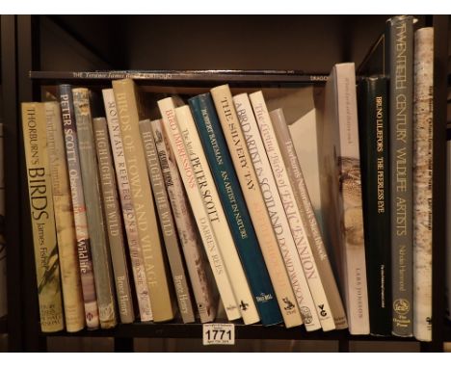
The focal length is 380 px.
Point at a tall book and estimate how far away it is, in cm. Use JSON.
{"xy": [402, 169], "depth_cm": 38.2}
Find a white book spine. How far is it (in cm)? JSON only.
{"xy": [422, 186], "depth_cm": 38.2}
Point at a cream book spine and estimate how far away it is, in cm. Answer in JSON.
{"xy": [255, 204], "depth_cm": 40.2}
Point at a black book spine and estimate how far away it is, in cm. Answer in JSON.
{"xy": [376, 197], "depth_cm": 38.5}
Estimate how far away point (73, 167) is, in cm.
40.4
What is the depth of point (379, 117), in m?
0.384
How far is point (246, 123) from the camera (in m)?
0.405
